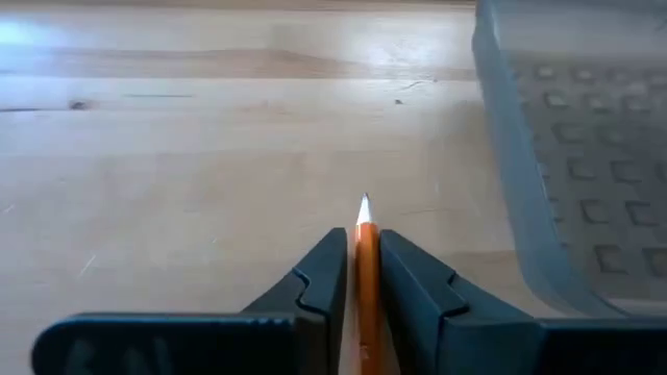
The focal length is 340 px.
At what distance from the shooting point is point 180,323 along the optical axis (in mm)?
34

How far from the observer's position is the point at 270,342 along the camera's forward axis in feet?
0.113

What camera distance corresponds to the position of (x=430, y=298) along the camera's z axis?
0.212 ft

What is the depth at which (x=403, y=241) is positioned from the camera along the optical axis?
0.096m

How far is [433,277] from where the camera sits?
0.073 meters

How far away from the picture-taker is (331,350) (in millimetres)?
65

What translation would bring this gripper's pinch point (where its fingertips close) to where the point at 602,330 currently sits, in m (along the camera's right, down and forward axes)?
(0.018, -0.004, -0.075)

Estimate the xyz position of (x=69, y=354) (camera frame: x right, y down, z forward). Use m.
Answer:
(-0.028, 0.017, 0.035)

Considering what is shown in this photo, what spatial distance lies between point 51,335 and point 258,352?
0.069 ft

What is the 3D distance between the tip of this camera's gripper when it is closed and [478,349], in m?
0.062

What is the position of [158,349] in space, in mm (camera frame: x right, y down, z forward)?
(-18, 17, 35)

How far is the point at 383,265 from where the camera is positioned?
0.094 meters

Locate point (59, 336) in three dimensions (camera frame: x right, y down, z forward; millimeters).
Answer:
(-28, 15, 34)

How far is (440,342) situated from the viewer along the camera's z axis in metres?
0.060

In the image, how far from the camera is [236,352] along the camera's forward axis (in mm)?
35

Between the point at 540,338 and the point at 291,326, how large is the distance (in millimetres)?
27

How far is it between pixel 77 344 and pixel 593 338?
0.054m

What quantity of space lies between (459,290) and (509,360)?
0.027 m
